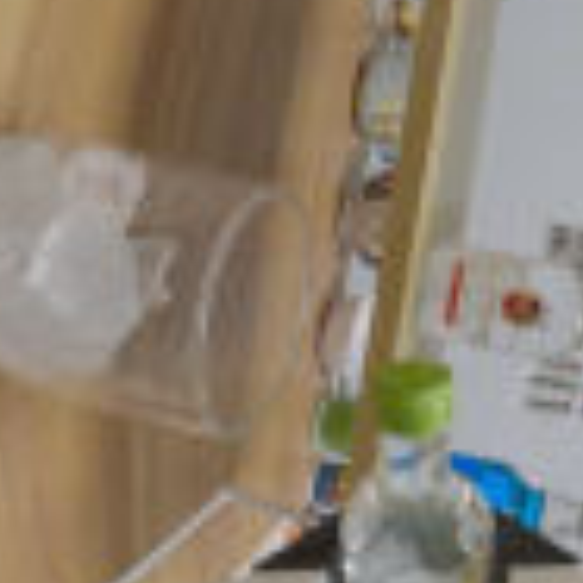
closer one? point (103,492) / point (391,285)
Point (391,285) is nearer the lens.
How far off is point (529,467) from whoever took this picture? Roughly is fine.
I'd say 1.91m.
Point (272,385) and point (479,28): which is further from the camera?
Probably point (479,28).
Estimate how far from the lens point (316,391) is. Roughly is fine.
Looks like 0.67m.
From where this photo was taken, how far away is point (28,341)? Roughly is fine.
It's roughly 0.12m from the lens.
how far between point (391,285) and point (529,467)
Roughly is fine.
It's about 2.05m.
